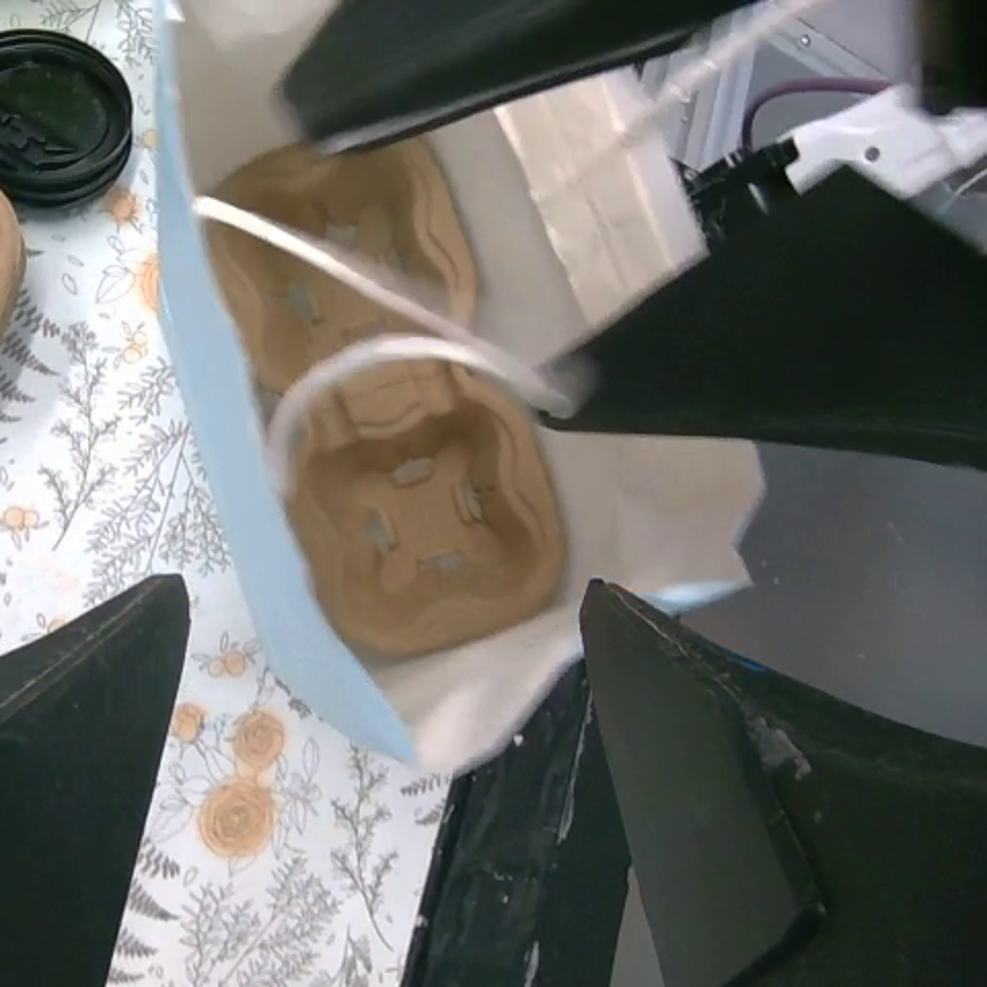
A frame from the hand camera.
<question>How far is the loose black lid beyond where the jaws currently end, along the gripper axis? A rough figure will do.</question>
<answer>334 mm or so.</answer>
<question>How far should the end effector advance along its axis to be level with the brown cup carrier? A rough figure will do.</question>
<answer>Roughly 156 mm.</answer>
<question>Does the end effector have to travel left to line up with the loose black lid? Write 1 for yes and 0 for no.</question>
<answer>1</answer>
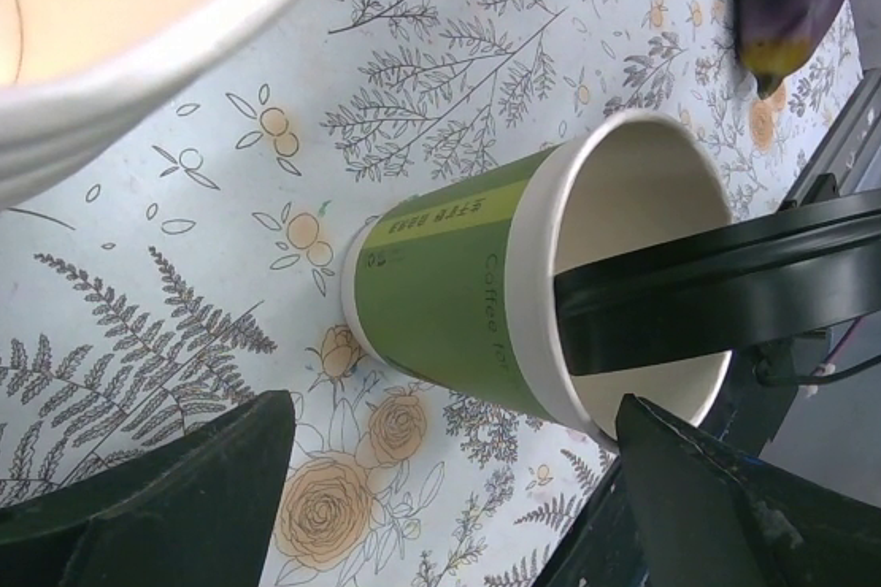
<question>How far is the takeout coffee cup at column 443, row 291 beyond where the jaws currently end, along the gripper axis? A rough figure will do.</question>
<answer>32 mm or so.</answer>
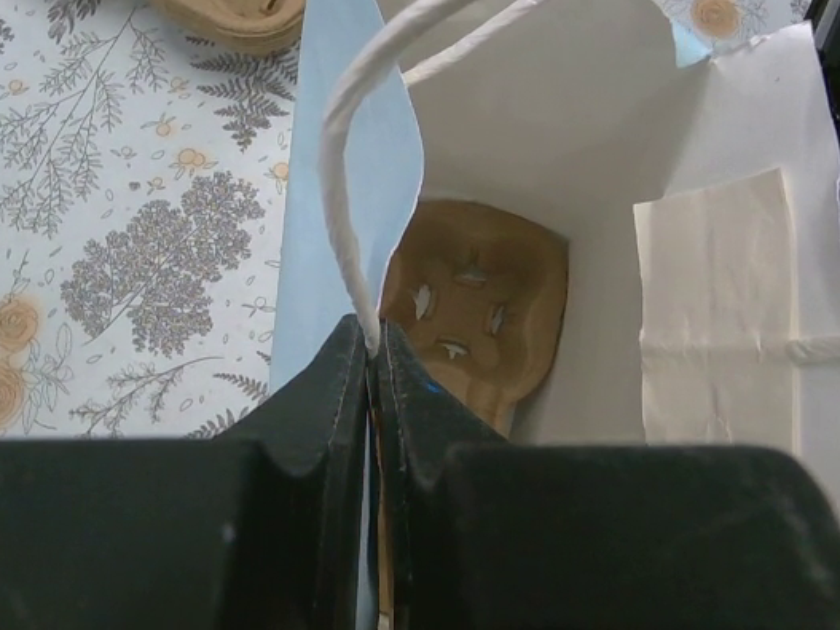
<question>How far is the carrier at column 478, row 308 beyond where the jaws currently end, along the gripper axis? A rough figure will do.</question>
<answer>108 mm or so.</answer>
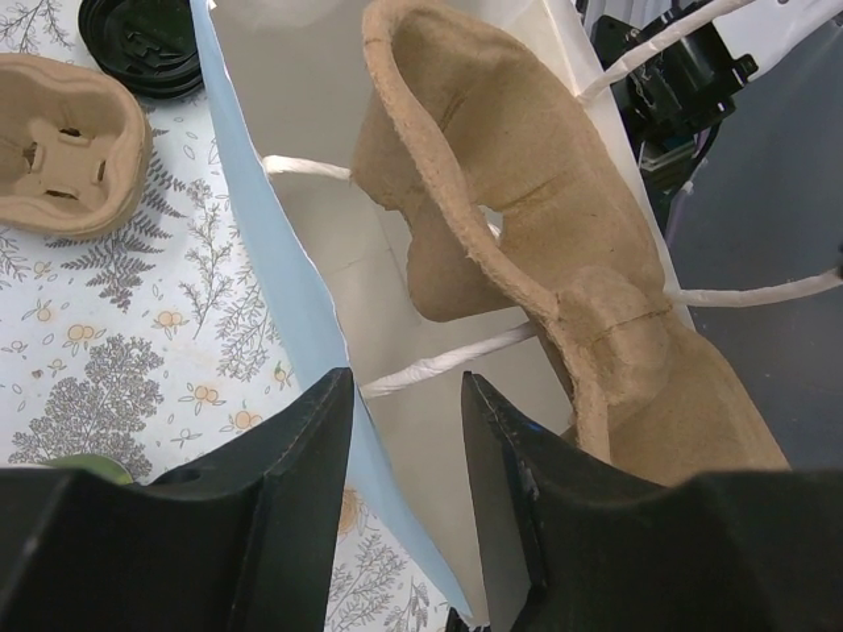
<question>How far is the loose black lid at column 138, row 40 beyond where the jaws currently end, along the gripper axis? A rough figure will do.</question>
<answer>306 mm or so.</answer>
